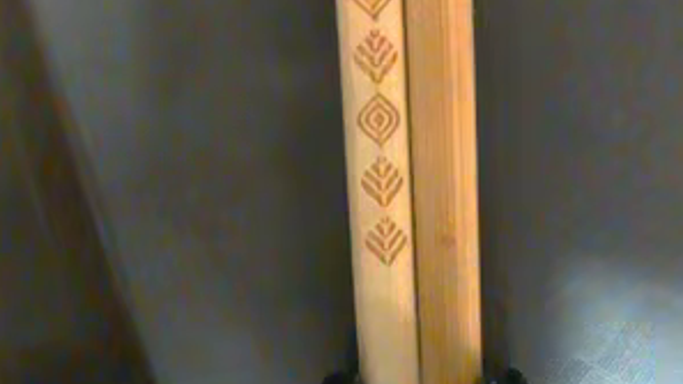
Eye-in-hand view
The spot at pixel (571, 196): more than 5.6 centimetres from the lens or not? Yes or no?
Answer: yes
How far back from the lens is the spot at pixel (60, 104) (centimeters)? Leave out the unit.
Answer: 9.2
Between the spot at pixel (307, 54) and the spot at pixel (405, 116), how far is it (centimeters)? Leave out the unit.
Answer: 1.4
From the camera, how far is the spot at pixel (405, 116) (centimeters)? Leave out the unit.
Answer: 8.5
